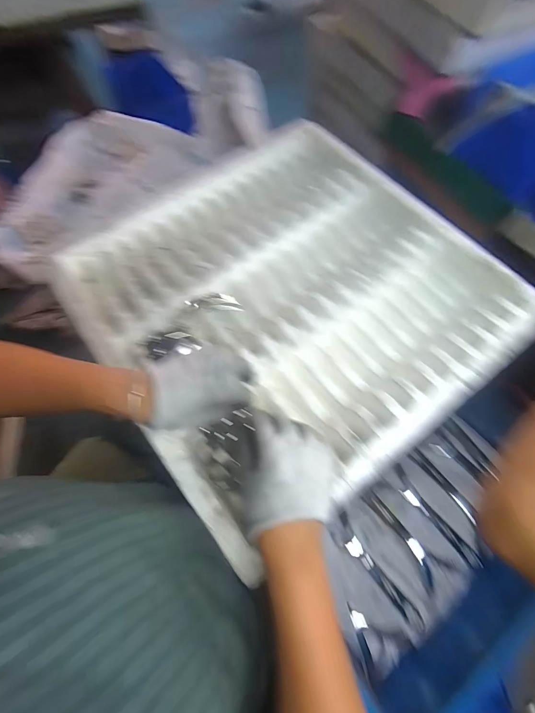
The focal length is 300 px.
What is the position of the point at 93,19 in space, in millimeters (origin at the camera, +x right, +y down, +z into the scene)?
(-642, -1247, 1188)

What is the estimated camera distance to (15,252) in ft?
1.782

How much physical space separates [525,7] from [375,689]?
156.3cm

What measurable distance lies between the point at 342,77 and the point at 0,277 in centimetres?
185.0

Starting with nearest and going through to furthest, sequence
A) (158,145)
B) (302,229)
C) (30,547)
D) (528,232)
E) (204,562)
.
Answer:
(30,547), (204,562), (302,229), (158,145), (528,232)

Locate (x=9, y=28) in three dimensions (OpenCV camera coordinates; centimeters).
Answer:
(-86.2, -109.5, 107.9)

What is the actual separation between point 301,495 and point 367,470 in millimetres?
124

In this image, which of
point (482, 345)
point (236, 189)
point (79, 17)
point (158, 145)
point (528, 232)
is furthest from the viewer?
point (79, 17)

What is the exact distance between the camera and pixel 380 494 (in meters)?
0.552

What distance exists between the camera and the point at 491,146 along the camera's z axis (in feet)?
3.084

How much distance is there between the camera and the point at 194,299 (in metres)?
0.444

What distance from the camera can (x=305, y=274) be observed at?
0.494m

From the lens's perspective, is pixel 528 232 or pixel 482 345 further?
pixel 528 232

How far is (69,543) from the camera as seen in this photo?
0.189m

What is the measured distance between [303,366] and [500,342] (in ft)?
0.875

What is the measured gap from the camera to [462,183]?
982 millimetres

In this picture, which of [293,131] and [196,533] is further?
[293,131]

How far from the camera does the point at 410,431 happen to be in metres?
0.348

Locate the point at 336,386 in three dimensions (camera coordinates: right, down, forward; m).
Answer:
(0.097, 0.044, 0.407)

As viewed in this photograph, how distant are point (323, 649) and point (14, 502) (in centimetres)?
25.0

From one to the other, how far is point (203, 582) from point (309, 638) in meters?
0.097

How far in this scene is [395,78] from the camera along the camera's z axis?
1.094 m

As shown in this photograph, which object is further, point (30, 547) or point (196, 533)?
point (196, 533)
